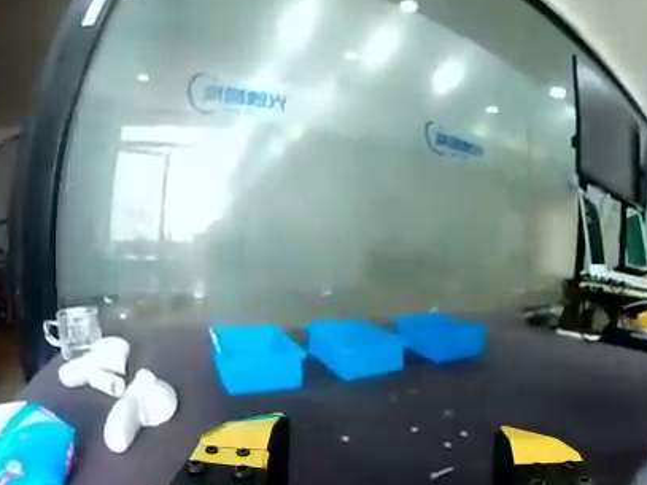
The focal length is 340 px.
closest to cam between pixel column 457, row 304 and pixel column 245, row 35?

Pixel column 245, row 35

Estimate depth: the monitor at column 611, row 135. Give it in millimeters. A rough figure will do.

726 mm

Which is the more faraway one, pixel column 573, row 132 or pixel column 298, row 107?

Pixel column 573, row 132

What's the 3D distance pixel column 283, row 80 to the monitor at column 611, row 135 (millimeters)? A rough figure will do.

965 mm

